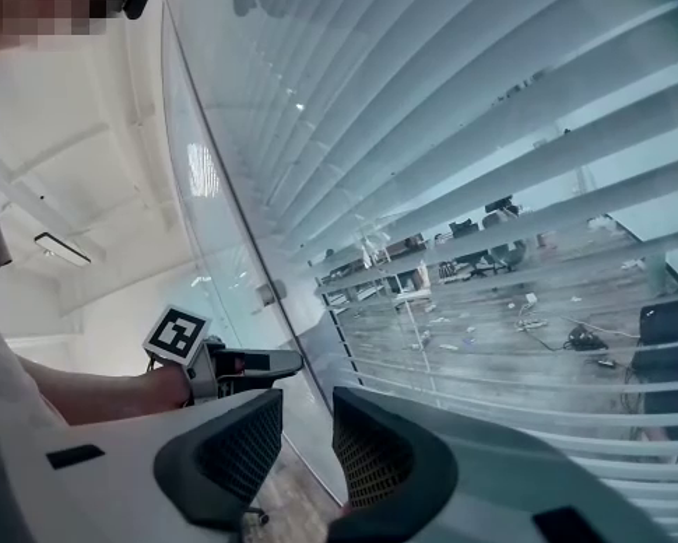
Query: The spot at pixel <119, 231>: how much farther than the spot at pixel <214, 123>?
Result: approx. 233.9cm
Query: Is the spot at pixel <390, 116> more distant from the camera than 8cm? Yes or no?
Result: yes
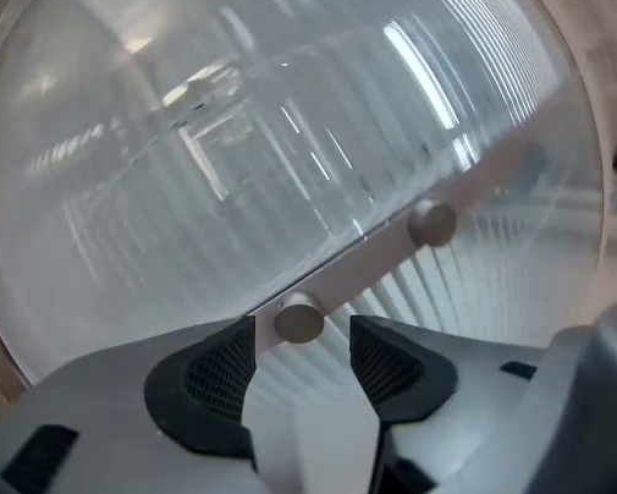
Query: Is the spot at pixel <230, 83> more distant from the camera than 4cm? Yes or no?
Result: yes
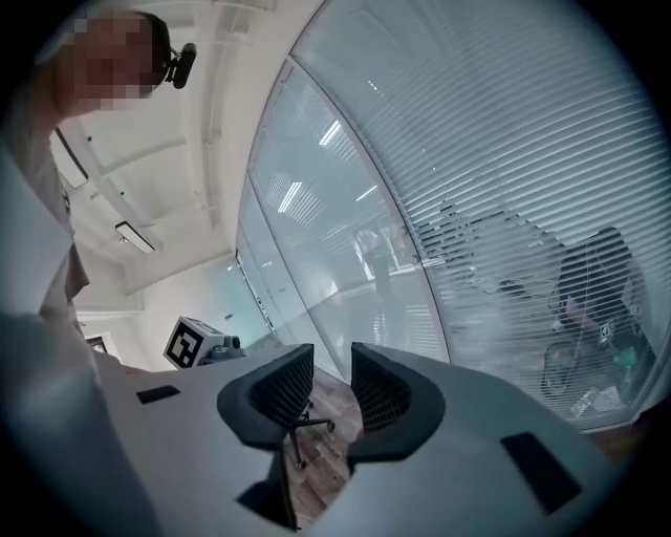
Query: Is the spot at pixel <319, 406> more distant from the camera than 80cm? Yes or no?
Result: yes
